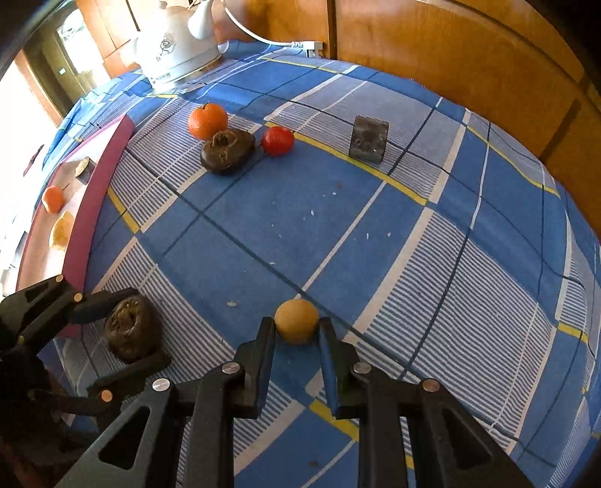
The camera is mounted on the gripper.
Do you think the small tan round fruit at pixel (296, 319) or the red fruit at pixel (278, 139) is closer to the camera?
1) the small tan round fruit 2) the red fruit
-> 1)
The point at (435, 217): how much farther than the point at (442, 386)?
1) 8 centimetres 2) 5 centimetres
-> 1)
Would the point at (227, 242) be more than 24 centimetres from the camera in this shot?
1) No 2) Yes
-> 1)
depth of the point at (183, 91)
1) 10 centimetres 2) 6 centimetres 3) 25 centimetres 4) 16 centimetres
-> 3)
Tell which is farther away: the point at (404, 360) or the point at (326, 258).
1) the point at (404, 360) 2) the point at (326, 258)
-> 2)
